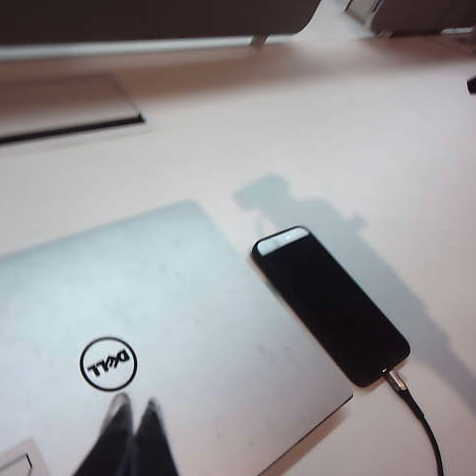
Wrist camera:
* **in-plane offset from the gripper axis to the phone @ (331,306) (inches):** 5.7 right and 7.0 down
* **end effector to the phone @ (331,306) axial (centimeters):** 27.1
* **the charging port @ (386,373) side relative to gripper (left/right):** right
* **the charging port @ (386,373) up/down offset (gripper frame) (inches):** 8.5 down
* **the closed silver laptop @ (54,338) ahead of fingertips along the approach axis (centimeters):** 17.8
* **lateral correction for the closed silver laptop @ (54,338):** left
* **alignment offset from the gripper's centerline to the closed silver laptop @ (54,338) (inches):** 3.2 left and 5.3 down
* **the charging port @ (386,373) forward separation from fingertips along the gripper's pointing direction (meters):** 0.228
